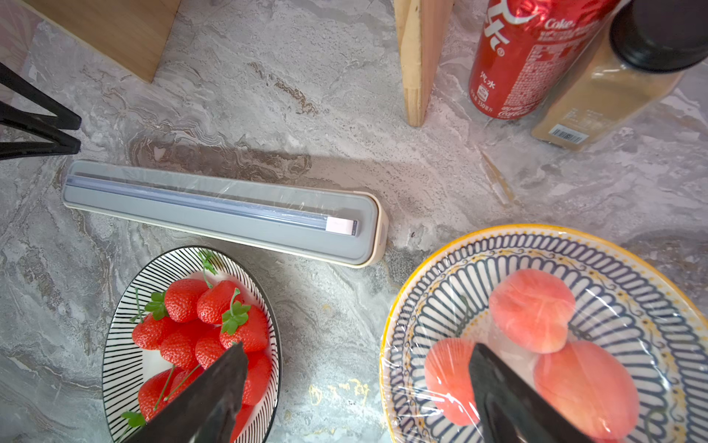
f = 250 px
Please give the horizontal and the vertical move that line up the jaws with the brown bottle. Answer in inches.

5.6 inches right, then 3.7 inches up.

Work out where to send the fingers, relative to themselves, to reach the red cola can. Answer in inches.

4.0 inches right, then 4.4 inches up, then 4.2 inches forward.

Can you see if the plastic wrap located at (315, 223) is left of the fingertips? Answer yes or no.

Yes.

Tool tip moves 6 inches along its heading. Still short of the plastic wrap located at (315, 223) afterwards? Answer yes or no.

No.

Along the approach direction, how far must the gripper still advance to reach the brown bottle (inches)?

Approx. 3.4 inches.

